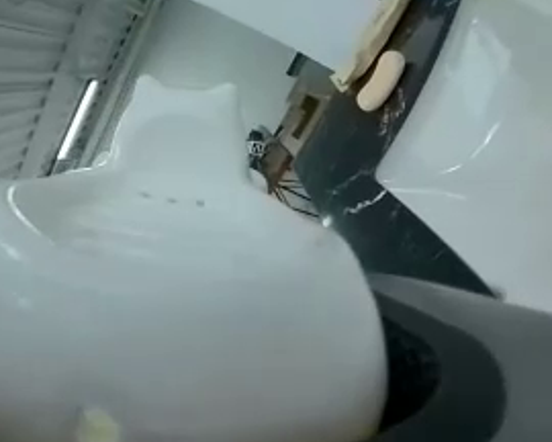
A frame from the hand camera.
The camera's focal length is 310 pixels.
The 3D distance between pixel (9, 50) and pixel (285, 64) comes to three hundred eighty-two centimetres.
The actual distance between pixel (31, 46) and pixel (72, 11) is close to sixty-eight centimetres.
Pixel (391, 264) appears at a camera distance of thirty-two centimetres.
